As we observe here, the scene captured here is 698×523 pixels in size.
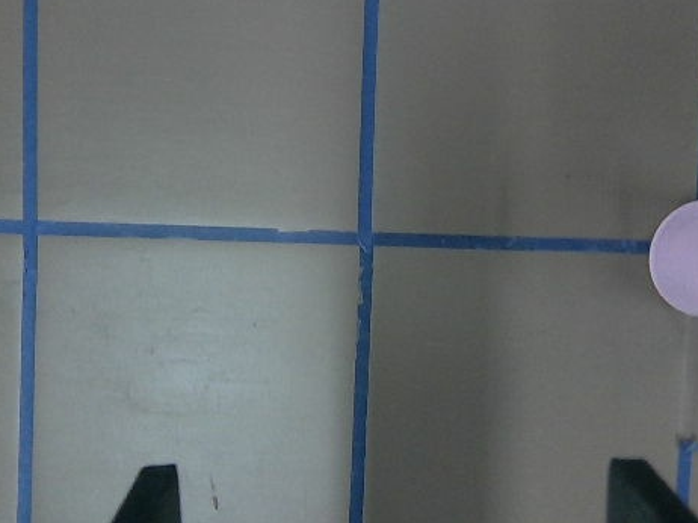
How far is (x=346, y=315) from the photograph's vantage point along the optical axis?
511 mm

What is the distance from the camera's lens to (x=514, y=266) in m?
0.513

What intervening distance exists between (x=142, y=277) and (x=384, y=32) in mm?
247

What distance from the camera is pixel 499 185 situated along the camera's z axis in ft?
1.667

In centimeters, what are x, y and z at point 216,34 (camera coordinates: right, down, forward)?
(-9.4, -16.2, 49.1)

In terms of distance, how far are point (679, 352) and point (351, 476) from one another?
0.257 meters

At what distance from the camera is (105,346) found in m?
0.506

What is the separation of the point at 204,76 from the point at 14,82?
5.32 inches

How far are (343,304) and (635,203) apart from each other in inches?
8.84

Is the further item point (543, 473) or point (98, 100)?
point (543, 473)

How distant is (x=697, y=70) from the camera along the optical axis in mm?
507

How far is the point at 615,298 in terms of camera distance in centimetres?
51.8

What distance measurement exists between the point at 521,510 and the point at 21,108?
465 mm

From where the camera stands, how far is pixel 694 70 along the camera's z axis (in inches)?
19.96

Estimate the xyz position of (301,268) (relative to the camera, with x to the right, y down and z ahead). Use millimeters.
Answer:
(-35, 5, 507)

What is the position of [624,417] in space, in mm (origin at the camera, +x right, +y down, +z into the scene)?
(203, 115, 526)

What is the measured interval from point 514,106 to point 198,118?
0.746ft

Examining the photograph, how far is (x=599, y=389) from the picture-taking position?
0.523 meters

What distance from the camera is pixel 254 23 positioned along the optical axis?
49.1cm
